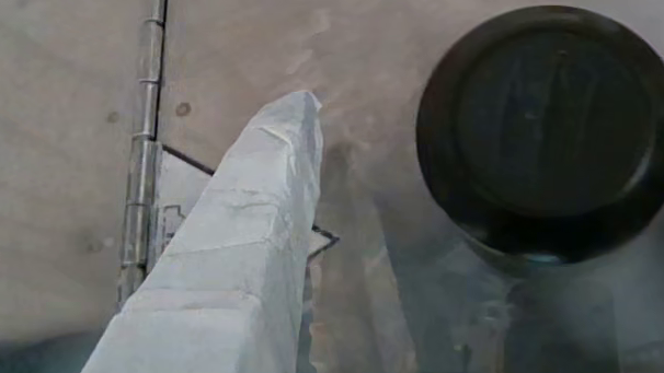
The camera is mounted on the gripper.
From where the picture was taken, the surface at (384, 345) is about 12.8 centimetres away.
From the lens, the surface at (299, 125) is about 11.7 centimetres away.
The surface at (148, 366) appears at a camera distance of 7.9 centimetres.
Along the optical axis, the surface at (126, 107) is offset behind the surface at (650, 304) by 3.8 centimetres.
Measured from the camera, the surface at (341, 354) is 12.9 centimetres away.
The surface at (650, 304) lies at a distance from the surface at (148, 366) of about 8.4 centimetres.
